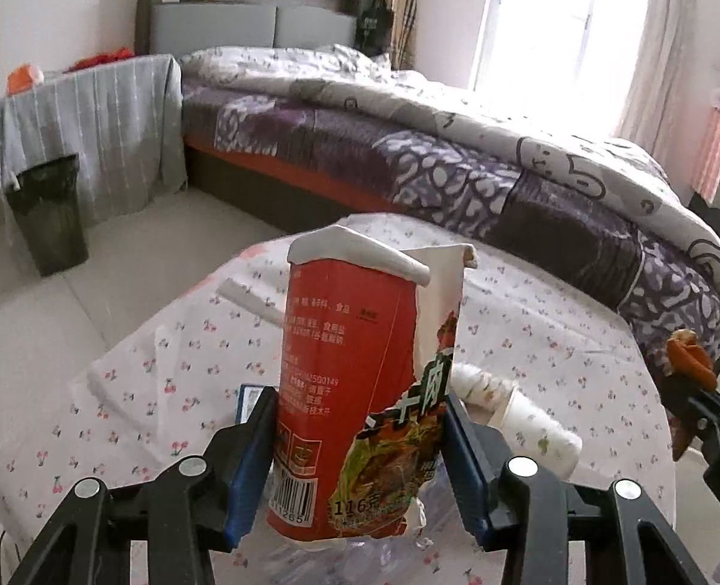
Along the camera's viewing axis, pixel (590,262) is 55cm out.
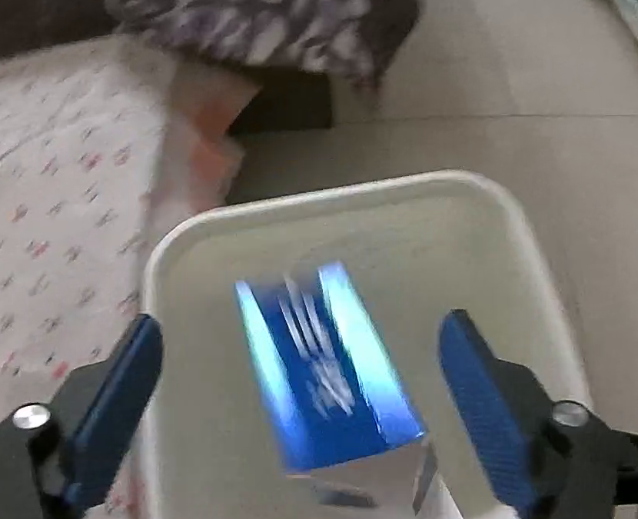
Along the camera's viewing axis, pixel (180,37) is 43cm out.
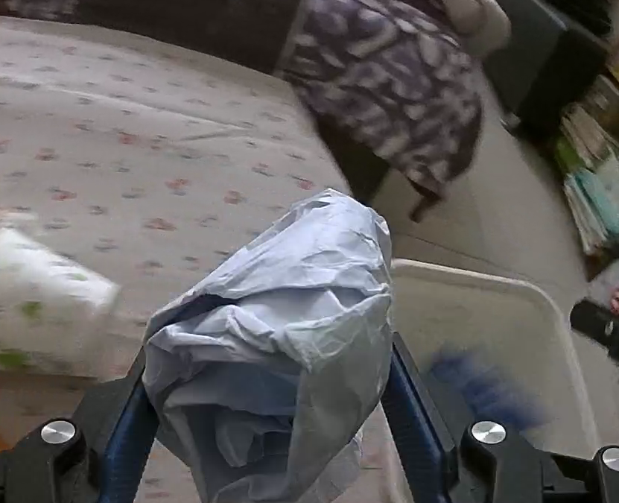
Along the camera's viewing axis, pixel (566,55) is 102cm out.
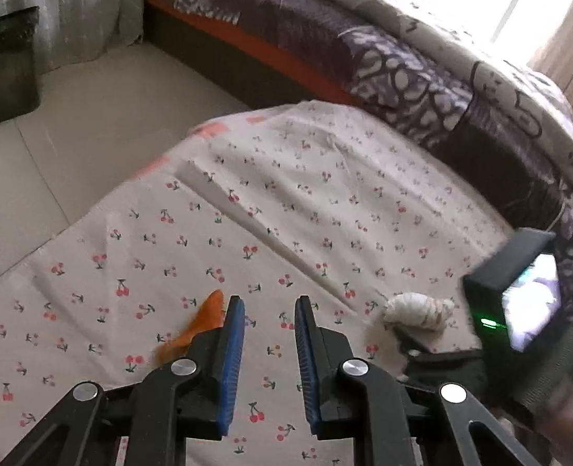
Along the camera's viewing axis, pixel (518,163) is 47cm out.
